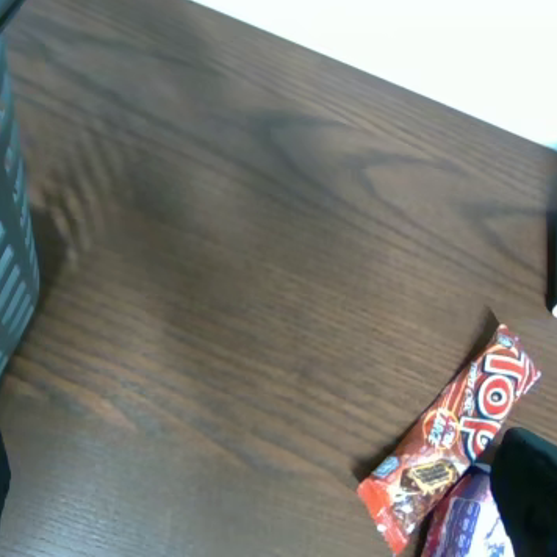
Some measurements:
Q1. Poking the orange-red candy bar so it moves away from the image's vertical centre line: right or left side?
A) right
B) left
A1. B) left

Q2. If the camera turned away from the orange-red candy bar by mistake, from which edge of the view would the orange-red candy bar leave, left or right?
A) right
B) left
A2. A) right

